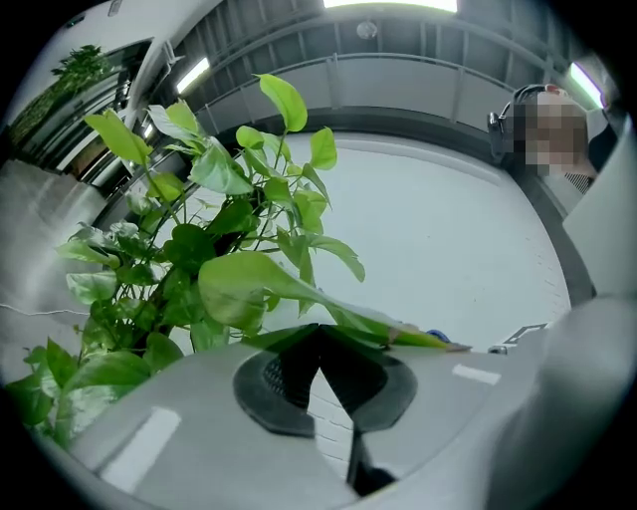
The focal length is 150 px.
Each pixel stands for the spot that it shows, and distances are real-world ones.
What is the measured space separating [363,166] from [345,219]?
62.9cm

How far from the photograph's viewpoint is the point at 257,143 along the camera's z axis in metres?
0.33

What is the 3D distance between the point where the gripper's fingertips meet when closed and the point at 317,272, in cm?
51.0

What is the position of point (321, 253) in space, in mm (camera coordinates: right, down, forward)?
(20, 5, 667)

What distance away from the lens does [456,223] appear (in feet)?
2.14

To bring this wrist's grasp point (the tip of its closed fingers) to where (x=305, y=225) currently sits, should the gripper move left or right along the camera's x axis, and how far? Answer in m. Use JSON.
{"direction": "left", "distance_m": 0.033}

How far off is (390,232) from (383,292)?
1.005 feet

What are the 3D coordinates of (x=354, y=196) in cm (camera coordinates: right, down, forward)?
(22.7, -33.8, 86.2)

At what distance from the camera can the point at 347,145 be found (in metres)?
1.29

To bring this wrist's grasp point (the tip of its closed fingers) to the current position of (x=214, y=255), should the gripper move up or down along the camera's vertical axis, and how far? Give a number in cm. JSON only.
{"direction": "up", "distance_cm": 4.7}

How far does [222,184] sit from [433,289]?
2.309ft

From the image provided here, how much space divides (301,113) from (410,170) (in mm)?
1102

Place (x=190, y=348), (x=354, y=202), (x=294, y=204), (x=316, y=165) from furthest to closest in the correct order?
(x=354, y=202) > (x=190, y=348) > (x=316, y=165) > (x=294, y=204)

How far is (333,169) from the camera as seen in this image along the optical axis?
3.558 ft

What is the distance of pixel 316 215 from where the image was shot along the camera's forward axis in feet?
0.84

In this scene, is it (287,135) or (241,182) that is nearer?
(241,182)

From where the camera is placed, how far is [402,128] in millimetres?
1437

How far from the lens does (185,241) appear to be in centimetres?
24.1

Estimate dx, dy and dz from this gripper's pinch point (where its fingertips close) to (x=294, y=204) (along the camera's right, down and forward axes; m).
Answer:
(-0.053, -0.145, 0.169)

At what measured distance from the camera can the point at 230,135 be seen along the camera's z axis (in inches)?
85.83

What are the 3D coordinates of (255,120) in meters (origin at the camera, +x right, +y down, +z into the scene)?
(-0.924, -1.976, 1.702)

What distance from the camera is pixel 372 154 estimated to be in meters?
1.19

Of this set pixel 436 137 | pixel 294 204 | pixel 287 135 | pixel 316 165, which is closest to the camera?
pixel 294 204

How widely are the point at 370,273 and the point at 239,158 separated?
216.7cm

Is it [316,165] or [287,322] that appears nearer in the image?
[316,165]

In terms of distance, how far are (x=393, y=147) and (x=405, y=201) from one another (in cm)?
76.7

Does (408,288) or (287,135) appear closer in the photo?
(408,288)
